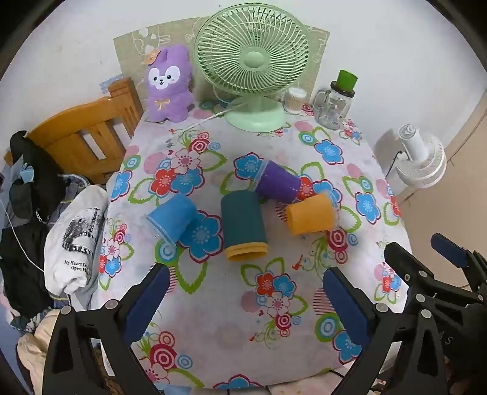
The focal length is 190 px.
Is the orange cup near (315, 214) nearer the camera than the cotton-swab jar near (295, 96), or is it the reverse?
the orange cup
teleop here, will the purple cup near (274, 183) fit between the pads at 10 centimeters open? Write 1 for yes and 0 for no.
1
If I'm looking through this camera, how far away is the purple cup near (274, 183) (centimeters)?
32 centimeters
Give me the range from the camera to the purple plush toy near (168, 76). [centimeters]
35 centimeters
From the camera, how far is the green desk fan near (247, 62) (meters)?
0.25 meters
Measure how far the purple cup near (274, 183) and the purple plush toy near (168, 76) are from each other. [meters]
0.38 meters
